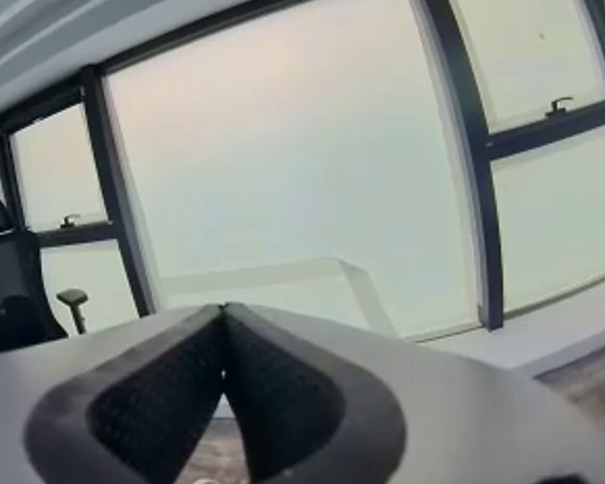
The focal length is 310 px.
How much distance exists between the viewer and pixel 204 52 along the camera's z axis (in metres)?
1.24

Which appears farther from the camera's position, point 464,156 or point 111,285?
point 111,285

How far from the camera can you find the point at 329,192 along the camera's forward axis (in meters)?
1.42

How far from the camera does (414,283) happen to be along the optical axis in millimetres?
1529

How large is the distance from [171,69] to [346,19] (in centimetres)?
87.8

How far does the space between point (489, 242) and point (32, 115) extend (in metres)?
2.52

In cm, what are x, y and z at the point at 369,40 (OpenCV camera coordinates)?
(33.3, -84.6, 119.7)

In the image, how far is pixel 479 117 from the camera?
1.21 m

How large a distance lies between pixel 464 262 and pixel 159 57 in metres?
1.79

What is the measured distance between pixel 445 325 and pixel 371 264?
1.633ft

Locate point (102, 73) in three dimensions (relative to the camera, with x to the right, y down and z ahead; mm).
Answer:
(-1040, -857, 1254)

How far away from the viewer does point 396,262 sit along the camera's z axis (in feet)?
4.93

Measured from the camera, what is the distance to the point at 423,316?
1.58m

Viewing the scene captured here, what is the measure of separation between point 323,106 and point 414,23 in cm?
56.0

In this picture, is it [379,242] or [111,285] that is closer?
[379,242]

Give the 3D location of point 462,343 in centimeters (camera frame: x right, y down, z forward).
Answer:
(73.0, 48.1, 146.2)

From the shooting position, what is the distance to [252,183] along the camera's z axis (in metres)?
1.43

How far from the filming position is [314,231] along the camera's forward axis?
1479 mm

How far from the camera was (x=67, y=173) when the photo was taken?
147.0 cm

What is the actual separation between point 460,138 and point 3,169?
2.65m

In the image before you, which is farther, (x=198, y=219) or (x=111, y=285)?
(x=111, y=285)
